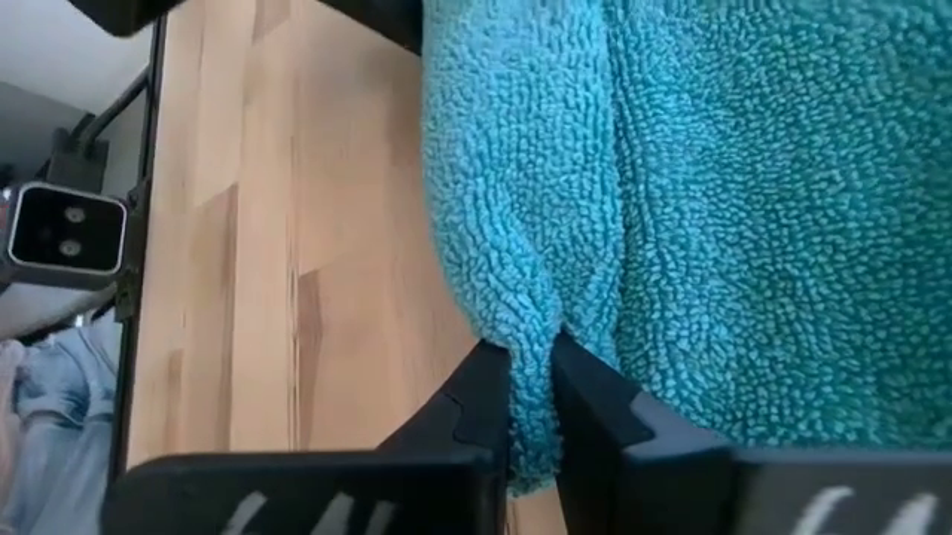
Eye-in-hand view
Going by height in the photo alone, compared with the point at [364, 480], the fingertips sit higher.
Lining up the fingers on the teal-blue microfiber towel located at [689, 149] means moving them 4.0 cm right and 4.2 cm up.
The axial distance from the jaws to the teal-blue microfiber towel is 2.5 cm.
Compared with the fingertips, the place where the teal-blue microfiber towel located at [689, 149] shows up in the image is higher.
